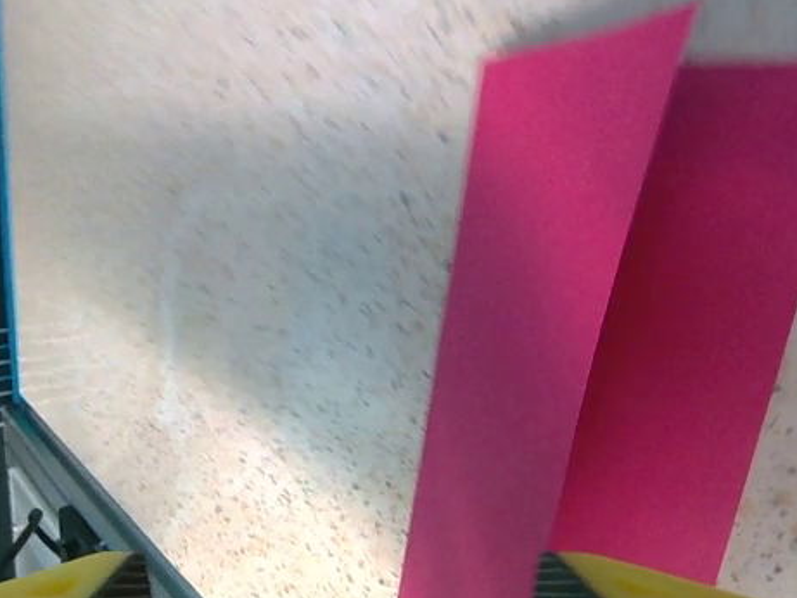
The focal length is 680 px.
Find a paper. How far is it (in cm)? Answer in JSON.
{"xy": [638, 401], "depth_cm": 18.3}
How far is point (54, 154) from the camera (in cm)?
52.8
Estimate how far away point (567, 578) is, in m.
0.081
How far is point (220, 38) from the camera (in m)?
0.323
